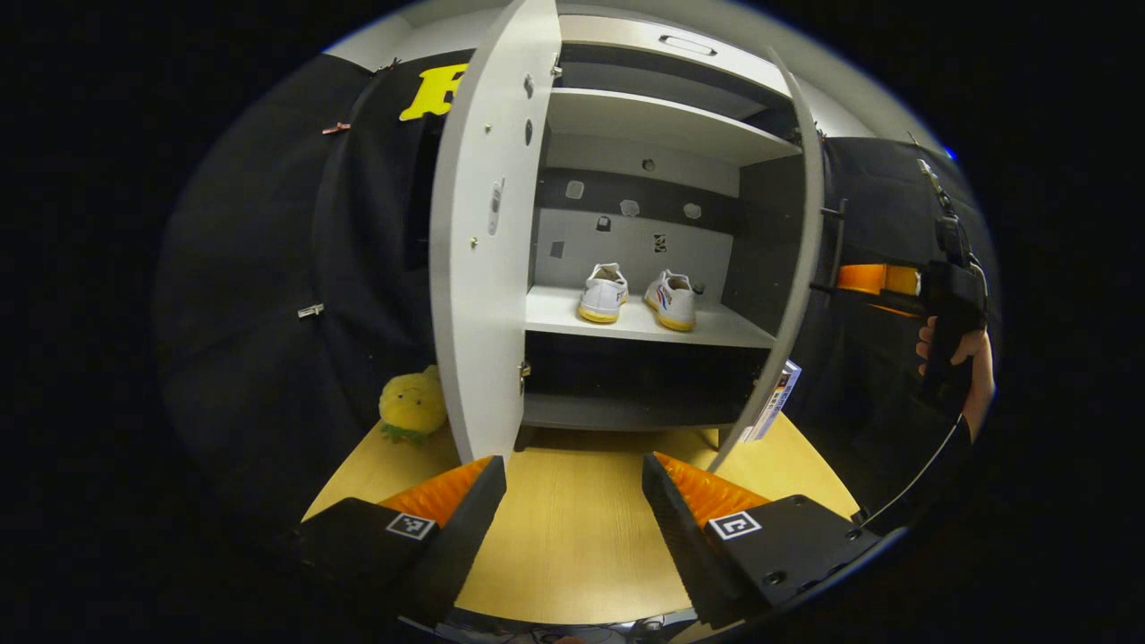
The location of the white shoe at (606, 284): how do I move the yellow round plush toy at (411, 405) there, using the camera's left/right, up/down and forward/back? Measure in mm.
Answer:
377 millimeters to the right, 257 millimeters up, 61 millimeters back
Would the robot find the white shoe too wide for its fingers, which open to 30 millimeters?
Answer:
yep
